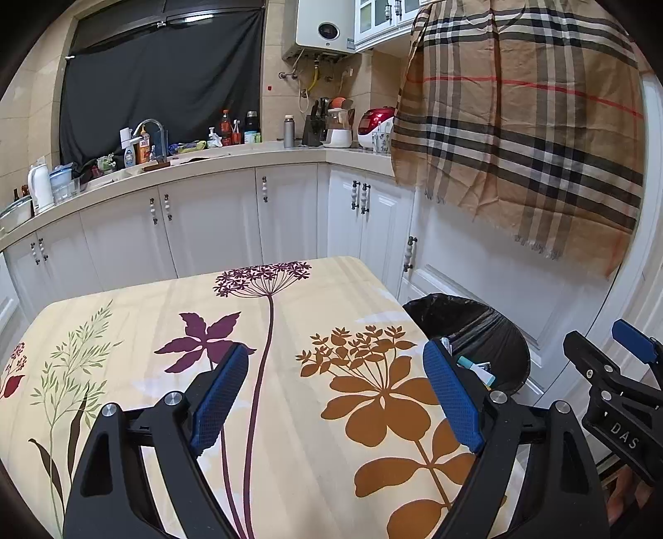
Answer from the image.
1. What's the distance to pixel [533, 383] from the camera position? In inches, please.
16.9 in
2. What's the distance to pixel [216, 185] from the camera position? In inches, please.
37.5 in
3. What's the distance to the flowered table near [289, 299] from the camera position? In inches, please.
14.6 in
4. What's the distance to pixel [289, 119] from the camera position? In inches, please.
52.0 in
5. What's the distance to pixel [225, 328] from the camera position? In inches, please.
12.2 in
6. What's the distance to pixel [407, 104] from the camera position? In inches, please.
20.6 in
